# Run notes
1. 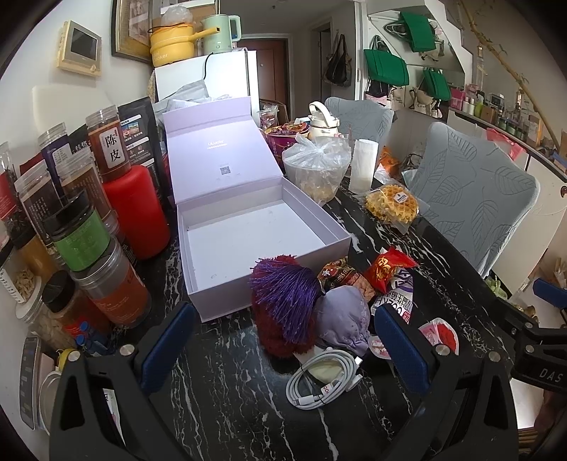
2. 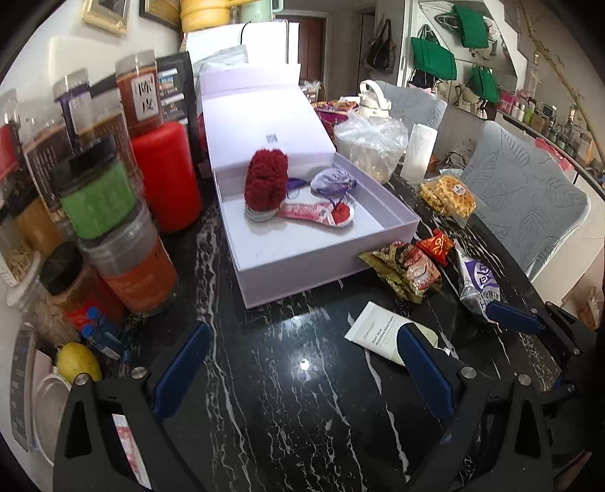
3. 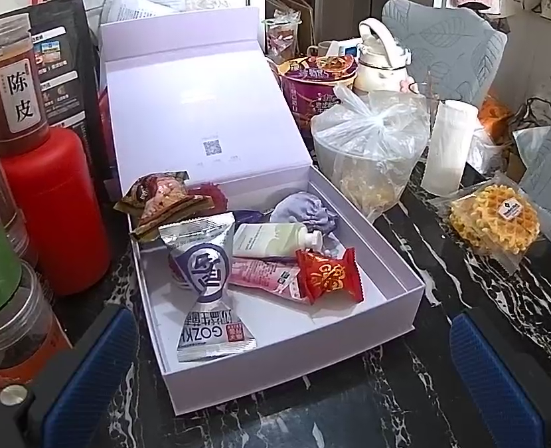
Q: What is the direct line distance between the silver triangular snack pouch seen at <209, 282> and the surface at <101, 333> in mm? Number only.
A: 227
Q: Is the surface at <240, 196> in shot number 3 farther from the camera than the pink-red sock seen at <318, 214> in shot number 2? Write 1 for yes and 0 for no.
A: 1
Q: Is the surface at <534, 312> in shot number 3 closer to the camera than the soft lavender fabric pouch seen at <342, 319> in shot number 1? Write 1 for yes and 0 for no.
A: 0
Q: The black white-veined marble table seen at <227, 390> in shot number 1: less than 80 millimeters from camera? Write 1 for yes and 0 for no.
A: 0
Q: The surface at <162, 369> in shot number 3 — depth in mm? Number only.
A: 264
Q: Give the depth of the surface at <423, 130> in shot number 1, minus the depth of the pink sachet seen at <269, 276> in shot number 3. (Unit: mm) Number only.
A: 1291
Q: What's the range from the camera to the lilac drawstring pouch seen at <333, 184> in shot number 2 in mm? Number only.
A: 358
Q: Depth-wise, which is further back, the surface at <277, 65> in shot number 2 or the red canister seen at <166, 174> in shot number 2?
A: surface at <277, 65> in shot number 2
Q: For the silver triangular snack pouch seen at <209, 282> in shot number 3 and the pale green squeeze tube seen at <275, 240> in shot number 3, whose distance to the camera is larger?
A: pale green squeeze tube
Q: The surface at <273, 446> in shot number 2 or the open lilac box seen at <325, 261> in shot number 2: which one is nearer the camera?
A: surface at <273, 446> in shot number 2
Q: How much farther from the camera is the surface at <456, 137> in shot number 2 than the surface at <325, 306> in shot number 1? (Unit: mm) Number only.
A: 1476
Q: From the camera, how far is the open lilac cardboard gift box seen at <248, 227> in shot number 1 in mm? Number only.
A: 398
